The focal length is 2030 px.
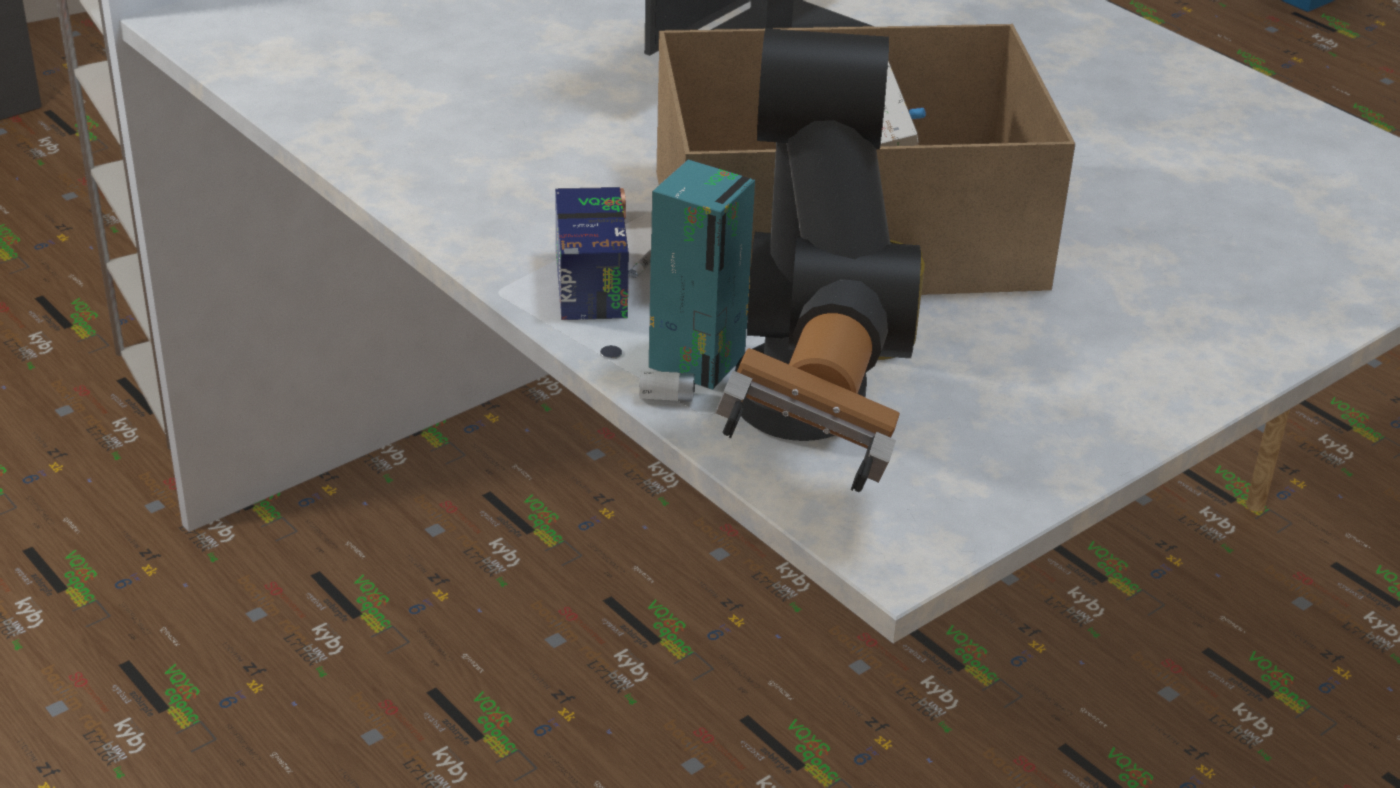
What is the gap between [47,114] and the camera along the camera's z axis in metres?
3.955

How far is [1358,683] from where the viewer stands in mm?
2796

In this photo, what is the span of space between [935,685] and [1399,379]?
1.127 meters

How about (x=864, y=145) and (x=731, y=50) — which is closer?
(x=864, y=145)

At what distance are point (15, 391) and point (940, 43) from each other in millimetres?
1750

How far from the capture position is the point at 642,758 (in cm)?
264.0

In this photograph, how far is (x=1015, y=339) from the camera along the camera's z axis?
6.551 ft

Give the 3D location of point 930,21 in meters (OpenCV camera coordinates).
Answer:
(0.290, -0.469, 2.560)

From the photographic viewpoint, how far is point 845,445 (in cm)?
185.0

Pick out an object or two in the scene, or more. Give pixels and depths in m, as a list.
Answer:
- box (591,253): 1.954 m
- battery (640,265): 2.064 m

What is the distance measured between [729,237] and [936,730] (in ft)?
3.560

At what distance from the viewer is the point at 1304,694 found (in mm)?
2775

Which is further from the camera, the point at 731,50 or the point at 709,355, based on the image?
the point at 731,50

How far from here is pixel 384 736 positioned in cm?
265.6

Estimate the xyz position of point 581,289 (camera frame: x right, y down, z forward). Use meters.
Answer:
(-0.115, -0.102, 1.977)

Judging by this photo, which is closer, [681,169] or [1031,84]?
[681,169]

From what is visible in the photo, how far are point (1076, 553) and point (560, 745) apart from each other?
2.767ft

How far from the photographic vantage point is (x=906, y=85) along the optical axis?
220.1 centimetres
